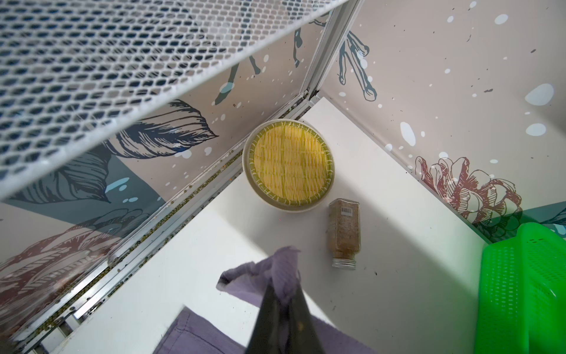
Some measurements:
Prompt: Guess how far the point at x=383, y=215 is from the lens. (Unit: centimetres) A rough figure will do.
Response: Roughly 44 centimetres.

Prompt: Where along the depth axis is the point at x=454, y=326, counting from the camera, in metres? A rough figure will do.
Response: Roughly 0.39 metres.

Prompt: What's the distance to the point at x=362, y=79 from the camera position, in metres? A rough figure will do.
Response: Roughly 0.48 metres.

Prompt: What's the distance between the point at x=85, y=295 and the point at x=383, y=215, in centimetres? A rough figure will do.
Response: Roughly 57 centimetres.

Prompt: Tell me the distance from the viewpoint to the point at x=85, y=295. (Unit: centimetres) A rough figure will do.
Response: Roughly 32 centimetres.

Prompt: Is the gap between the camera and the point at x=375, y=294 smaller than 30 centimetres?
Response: No.

